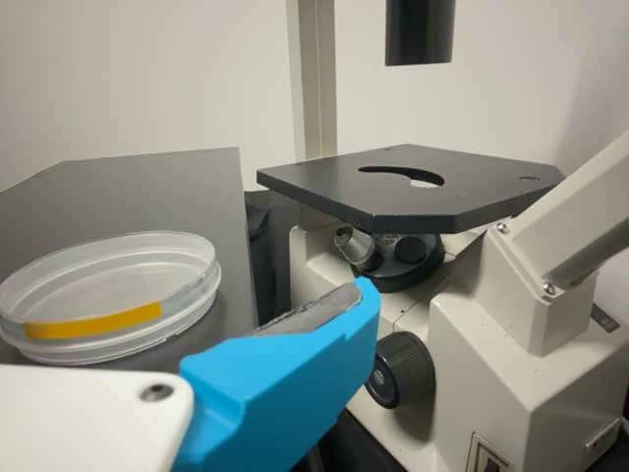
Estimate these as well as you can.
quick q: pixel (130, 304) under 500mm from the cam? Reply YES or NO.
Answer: YES
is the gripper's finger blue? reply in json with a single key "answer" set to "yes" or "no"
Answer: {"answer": "yes"}
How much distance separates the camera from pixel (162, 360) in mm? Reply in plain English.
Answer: 169mm.
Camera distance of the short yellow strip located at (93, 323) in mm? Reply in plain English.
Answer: It's roughly 161mm from the lens.
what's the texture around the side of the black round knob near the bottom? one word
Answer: ridged
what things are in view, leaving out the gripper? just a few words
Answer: microscope, clear dish with yellow tape, grey surface
